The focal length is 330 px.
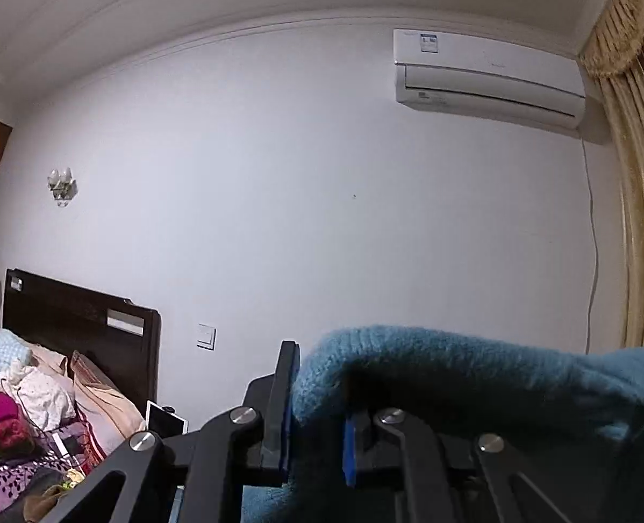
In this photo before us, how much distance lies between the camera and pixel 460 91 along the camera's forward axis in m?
1.126

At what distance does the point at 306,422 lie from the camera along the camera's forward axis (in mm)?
80

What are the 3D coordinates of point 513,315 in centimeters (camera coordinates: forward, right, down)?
(110.6, 73.2, 20.2)

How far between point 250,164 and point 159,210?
1.548 ft

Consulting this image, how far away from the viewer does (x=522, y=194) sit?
1152 mm

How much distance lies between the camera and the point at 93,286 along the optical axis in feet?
4.496

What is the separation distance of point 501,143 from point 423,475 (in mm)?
1448

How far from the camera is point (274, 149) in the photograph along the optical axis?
51.47 inches

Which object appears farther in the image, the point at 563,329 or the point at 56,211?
the point at 56,211

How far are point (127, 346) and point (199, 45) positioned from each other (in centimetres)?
159.1

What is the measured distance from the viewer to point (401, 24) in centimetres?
129.7

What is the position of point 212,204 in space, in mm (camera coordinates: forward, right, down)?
(1314, -453, -237)

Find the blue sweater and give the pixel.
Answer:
(483, 383)

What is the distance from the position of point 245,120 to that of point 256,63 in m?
0.338

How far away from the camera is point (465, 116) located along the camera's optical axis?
3.985 ft

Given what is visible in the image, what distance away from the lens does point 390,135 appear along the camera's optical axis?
125.0cm

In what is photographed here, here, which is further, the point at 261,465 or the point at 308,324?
the point at 308,324

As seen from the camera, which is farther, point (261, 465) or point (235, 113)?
point (235, 113)
